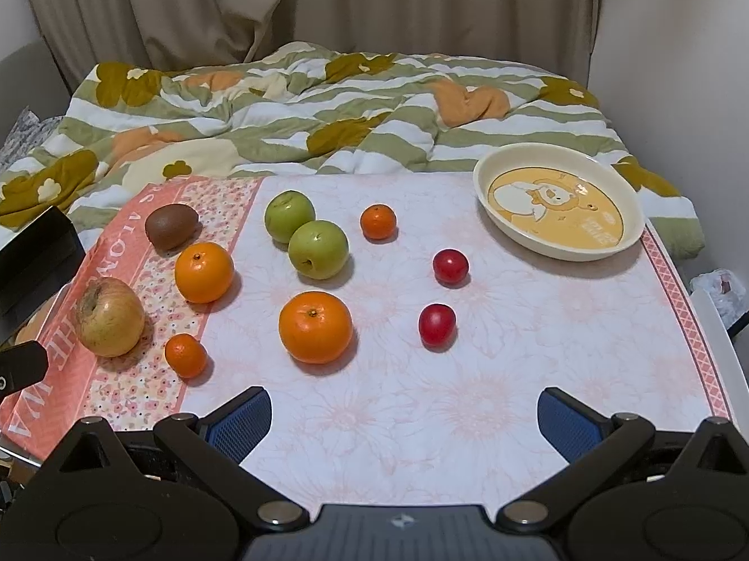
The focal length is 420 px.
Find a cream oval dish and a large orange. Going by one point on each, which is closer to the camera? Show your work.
Cream oval dish: at (565, 206), depth: about 45.0 cm
Large orange: at (315, 322), depth: about 30.6 cm
Depths: 30.6 < 45.0
Answer: large orange
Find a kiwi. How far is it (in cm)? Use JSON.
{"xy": [172, 224], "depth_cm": 40.0}
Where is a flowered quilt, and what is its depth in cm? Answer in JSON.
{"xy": [306, 110], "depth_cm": 99.2}
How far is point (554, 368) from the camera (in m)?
0.32
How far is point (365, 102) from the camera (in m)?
0.98
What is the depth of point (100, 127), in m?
0.91
